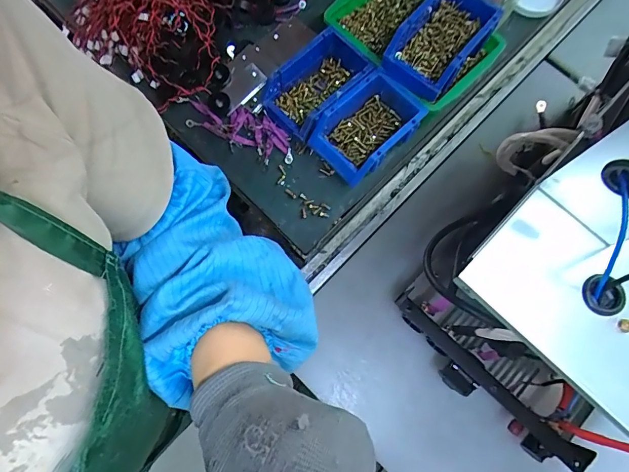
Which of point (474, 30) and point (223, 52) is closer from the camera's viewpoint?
point (474, 30)

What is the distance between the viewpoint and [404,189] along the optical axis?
0.68 meters

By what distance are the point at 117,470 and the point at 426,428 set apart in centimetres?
45.9

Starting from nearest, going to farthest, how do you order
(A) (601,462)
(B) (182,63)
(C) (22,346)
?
(C) (22,346) < (A) (601,462) < (B) (182,63)

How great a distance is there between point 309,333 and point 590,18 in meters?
0.90

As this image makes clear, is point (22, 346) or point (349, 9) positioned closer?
point (22, 346)

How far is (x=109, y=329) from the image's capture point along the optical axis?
216 mm

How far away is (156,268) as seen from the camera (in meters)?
0.28

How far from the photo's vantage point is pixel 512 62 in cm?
74.4

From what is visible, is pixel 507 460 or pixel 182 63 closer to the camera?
pixel 507 460

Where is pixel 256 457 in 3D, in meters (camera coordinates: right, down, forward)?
(-0.026, 0.097, 0.175)

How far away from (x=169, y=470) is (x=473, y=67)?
770mm

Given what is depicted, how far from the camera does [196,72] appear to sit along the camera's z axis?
26.16 inches

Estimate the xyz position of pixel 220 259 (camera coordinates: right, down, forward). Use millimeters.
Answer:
(-64, 16, 269)

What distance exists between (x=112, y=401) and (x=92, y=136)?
0.15 metres

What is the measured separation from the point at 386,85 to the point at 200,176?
1.404 ft

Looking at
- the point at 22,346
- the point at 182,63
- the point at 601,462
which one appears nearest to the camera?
the point at 22,346

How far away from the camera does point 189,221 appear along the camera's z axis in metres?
0.29

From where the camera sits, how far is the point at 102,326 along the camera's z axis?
213 mm

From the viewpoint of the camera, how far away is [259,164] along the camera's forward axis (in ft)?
2.14

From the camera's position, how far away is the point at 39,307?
0.610 ft

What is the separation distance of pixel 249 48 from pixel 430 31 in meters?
0.30

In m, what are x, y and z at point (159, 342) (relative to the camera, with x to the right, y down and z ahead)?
(-0.093, 0.064, 0.241)
